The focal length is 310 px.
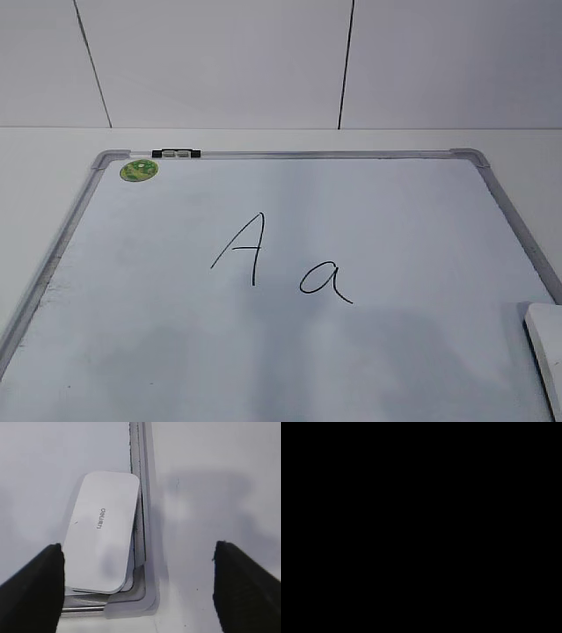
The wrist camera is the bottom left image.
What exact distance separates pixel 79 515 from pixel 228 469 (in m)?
0.191

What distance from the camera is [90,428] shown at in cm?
40.9

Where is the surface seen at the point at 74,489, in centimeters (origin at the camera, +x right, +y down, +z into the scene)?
(-7.5, -4.4, 36.0)

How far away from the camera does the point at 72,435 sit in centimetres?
40.4

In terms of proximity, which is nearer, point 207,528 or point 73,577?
point 73,577

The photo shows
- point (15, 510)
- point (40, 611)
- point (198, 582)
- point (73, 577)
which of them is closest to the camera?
point (40, 611)

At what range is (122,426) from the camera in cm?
40.6

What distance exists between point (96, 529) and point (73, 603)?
2.71 inches

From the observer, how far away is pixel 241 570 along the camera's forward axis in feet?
0.316

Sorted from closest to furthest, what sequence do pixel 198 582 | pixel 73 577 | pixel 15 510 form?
pixel 73 577, pixel 198 582, pixel 15 510

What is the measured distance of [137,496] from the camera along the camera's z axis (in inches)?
12.36

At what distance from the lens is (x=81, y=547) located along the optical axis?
0.946 ft

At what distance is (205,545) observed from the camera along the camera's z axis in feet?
1.088

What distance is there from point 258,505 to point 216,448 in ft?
0.307

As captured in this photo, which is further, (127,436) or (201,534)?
(127,436)

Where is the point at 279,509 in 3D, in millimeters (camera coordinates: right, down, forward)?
(155, -20, 351)

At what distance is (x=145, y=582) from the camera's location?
0.298 metres

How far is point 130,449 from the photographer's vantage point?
1.267ft

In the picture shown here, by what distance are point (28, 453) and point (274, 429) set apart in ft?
1.053

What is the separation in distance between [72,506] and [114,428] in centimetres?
12.8

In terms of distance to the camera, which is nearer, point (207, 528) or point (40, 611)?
point (40, 611)

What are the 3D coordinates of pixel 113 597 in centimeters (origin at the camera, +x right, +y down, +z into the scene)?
(-2.4, 6.2, 29.3)
